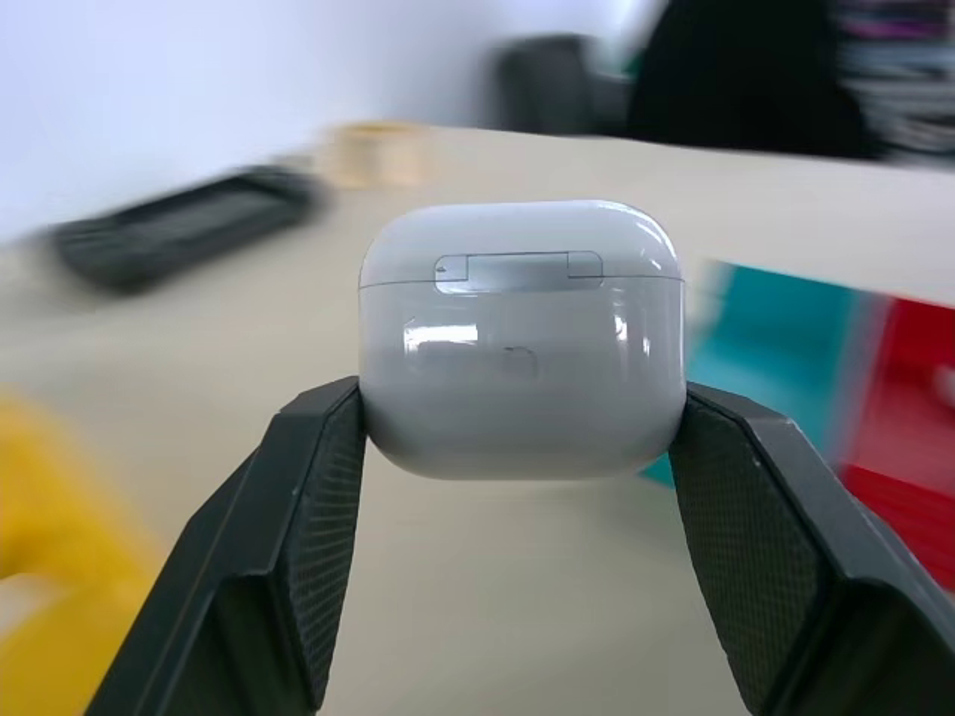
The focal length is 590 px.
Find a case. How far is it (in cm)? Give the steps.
Location: (520, 336)
Opposite edges: (359, 344), (683, 338)
Size in the image = √((683 - 359)² + (344 - 338)²) = 324 px
True size ≈ 5.1 cm
Depth = focal length · true size / size in the image = 590 · 5.1 / 324 = 9.3 cm
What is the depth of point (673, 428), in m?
0.092
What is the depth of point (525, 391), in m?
0.087
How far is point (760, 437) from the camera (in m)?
0.072
